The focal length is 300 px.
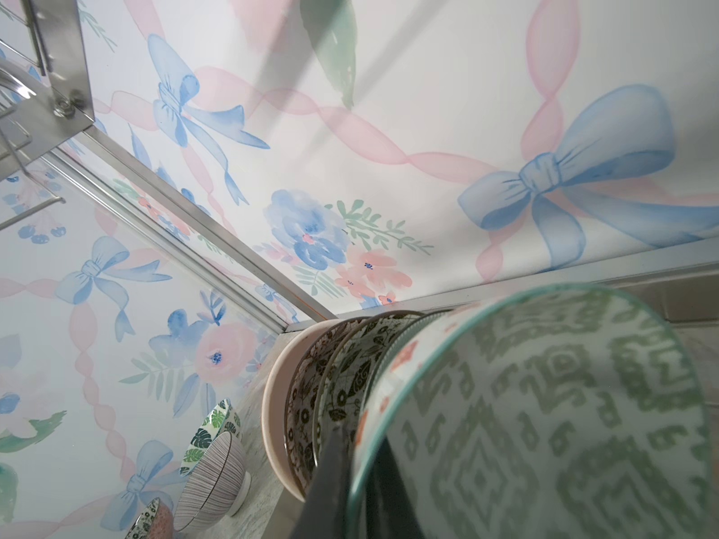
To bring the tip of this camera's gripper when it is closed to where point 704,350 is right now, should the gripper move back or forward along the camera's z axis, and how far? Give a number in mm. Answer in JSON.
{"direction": "forward", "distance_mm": 68}

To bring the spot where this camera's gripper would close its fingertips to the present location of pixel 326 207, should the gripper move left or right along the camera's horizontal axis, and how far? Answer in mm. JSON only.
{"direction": "left", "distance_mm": 41}

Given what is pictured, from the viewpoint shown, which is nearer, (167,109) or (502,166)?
(502,166)

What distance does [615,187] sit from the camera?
21.7 centimetres

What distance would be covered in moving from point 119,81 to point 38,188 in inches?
15.61

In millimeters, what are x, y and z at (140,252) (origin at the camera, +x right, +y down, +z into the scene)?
(-488, -37, 673)

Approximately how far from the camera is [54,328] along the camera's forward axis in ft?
1.85

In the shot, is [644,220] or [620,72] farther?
[644,220]

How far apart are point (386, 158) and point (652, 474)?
25.9 centimetres

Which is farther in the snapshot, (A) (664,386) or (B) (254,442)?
(B) (254,442)

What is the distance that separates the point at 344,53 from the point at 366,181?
112 millimetres

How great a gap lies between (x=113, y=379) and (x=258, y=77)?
2.064 feet

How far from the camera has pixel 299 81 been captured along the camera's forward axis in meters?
0.27

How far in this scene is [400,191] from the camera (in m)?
0.31

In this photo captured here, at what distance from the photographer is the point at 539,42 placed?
18.1cm

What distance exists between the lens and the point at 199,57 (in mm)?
302

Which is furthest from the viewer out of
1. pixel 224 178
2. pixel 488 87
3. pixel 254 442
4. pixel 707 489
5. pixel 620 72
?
pixel 254 442

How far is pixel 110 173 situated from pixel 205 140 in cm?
34.8

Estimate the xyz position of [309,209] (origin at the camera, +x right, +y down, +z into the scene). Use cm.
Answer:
(-6.7, -7.5, 39.9)

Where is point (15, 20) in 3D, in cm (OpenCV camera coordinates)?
(-44.2, -30.2, 38.3)

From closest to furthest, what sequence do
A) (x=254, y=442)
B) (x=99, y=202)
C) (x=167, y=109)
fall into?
(x=167, y=109) < (x=254, y=442) < (x=99, y=202)

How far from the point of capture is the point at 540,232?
269 millimetres

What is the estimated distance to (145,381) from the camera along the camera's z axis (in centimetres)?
63.0

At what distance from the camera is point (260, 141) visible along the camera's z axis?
350 mm

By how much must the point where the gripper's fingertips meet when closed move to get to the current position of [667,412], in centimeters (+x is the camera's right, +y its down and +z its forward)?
(9.9, -0.8, 0.1)

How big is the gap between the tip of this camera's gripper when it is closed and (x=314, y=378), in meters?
0.09

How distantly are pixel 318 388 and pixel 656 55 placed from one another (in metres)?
0.25
